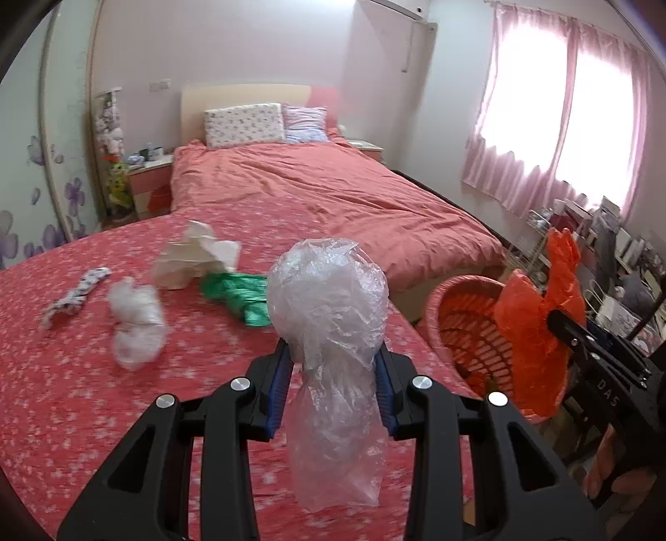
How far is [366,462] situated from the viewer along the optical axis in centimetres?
10.0

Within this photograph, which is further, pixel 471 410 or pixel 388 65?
pixel 388 65

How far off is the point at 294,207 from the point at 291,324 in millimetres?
425

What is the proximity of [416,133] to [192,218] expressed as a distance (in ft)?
10.29

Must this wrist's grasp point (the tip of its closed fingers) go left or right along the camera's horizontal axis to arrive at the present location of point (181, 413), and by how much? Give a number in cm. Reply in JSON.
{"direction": "left", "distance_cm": 4.7}

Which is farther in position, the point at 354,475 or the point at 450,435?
the point at 354,475

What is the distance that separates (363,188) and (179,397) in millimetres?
1352

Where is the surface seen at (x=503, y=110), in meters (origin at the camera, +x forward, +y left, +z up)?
(1.688, -1.646, 1.553)

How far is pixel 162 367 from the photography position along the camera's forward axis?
0.664 feet

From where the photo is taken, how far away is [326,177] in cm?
142.7

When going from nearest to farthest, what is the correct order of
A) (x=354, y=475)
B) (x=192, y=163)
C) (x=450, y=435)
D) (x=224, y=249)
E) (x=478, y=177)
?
(x=450, y=435)
(x=354, y=475)
(x=224, y=249)
(x=192, y=163)
(x=478, y=177)

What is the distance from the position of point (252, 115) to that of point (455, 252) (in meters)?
1.88

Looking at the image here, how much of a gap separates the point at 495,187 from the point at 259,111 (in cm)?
228.9

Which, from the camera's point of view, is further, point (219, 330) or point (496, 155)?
point (496, 155)

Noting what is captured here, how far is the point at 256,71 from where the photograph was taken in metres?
1.71

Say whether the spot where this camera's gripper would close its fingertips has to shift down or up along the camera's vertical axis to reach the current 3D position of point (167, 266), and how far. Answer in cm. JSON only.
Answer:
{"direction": "up", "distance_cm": 4.1}

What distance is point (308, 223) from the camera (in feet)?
1.49

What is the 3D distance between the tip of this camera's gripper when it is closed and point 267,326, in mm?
156

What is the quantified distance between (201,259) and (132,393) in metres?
0.17

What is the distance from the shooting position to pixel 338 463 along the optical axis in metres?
0.10

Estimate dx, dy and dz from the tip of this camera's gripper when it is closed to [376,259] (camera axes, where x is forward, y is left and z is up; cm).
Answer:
(67.7, -13.9, 7.4)

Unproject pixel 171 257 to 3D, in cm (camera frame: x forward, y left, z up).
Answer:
(26.4, 19.2, 1.7)

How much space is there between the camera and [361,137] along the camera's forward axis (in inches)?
105.51

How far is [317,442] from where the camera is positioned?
0.10 meters

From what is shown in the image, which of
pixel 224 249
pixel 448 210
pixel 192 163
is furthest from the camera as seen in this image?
pixel 192 163

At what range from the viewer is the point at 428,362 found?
255 mm

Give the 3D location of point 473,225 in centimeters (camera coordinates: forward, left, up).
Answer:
(118.9, -74.0, 24.4)
